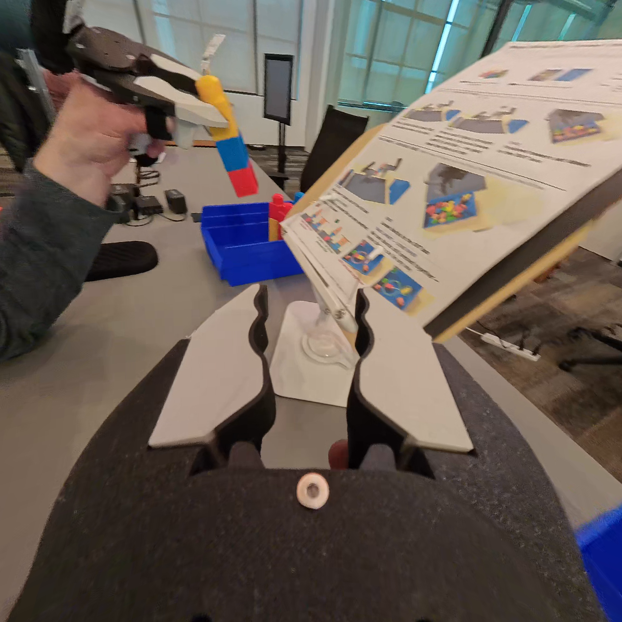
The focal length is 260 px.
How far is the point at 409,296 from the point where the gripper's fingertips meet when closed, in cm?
14.5

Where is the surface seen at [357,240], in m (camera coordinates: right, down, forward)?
(0.059, -0.089, 0.327)

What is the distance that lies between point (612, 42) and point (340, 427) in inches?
21.70

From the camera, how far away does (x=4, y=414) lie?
1.070 feet

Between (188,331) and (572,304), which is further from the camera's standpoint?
(572,304)

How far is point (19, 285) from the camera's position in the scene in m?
0.325

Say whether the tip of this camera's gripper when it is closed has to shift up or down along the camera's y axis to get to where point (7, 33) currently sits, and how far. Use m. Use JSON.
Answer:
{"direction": "up", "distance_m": 2.371}

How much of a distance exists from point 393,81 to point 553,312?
531.5 cm

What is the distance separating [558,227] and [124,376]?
525 mm

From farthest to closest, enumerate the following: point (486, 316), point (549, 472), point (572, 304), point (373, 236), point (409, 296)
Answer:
point (572, 304), point (486, 316), point (549, 472), point (373, 236), point (409, 296)

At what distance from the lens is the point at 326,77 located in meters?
4.412

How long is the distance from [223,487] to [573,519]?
473 millimetres

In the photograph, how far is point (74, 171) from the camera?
0.309 meters

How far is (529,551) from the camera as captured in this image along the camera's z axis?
45 millimetres

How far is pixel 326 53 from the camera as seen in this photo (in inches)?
161.18

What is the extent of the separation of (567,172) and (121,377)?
1.836 ft

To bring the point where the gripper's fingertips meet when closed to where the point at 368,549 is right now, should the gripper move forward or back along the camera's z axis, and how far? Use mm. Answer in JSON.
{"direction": "back", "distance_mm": 101}

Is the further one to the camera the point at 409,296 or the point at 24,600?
the point at 409,296

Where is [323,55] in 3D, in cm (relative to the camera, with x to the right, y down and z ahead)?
(19.1, -403.0, 411.2)

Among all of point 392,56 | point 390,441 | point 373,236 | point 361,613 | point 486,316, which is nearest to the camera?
point 361,613

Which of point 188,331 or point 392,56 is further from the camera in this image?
point 392,56

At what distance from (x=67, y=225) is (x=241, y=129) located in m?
5.230

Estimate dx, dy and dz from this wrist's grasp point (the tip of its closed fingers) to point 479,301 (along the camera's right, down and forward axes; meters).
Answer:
(0.139, 0.003, 0.074)

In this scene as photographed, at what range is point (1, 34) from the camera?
2.221m

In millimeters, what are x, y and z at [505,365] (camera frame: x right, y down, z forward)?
(1104, 308, 1479)

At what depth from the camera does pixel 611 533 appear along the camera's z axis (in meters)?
0.265

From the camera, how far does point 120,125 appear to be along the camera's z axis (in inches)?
11.48
